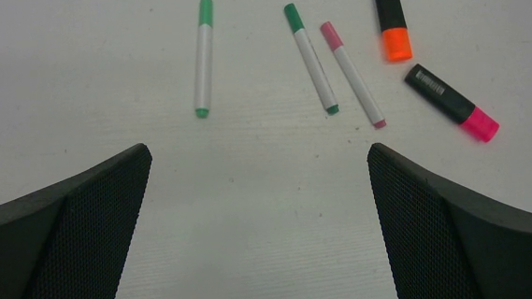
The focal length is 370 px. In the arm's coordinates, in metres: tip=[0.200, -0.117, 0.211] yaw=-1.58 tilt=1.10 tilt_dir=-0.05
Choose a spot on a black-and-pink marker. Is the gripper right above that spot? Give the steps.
Black-and-pink marker: at (451, 103)
Going straight down, the gripper lands at: (244, 191)
Offset right in the picture ≈ 0.207 m
Offset up in the picture ≈ 0.087 m
Picture right, in the arm's axes = (cos(yaw), sin(yaw)) = (cos(-1.58), sin(-1.58)) = (-0.009, -1.000)
Picture up, in the arm's axes = (-sin(yaw), cos(yaw)) = (1.000, -0.009)
Move = offset right * picture right + offset up * picture up = 0.207 * (-0.009, -1.000) + 0.087 * (1.000, -0.009) = (0.085, -0.208) m
Goal = tip + move = (0.200, -0.117) + (0.085, -0.208) = (0.285, -0.325) m
Distance to move = sqrt(0.085^2 + (-0.208)^2) = 0.225 m
Lined up (within 0.02 m)? 0.225 >= 0.02, so no
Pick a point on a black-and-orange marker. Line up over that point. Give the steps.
Black-and-orange marker: at (395, 33)
Going straight down, the gripper lands at: (244, 191)
Offset right in the picture ≈ 0.153 m
Offset up in the picture ≈ 0.160 m
Picture right, in the arm's axes = (cos(yaw), sin(yaw)) = (cos(-1.58), sin(-1.58)) = (-0.009, -1.000)
Picture up, in the arm's axes = (-sin(yaw), cos(yaw)) = (1.000, -0.009)
Move = offset right * picture right + offset up * picture up = 0.153 * (-0.009, -1.000) + 0.160 * (1.000, -0.009) = (0.159, -0.154) m
Goal = tip + move = (0.200, -0.117) + (0.159, -0.154) = (0.359, -0.271) m
Distance to move = sqrt(0.159^2 + (-0.154)^2) = 0.221 m
Already lined up (within 0.02 m)? 0.221 >= 0.02, so no
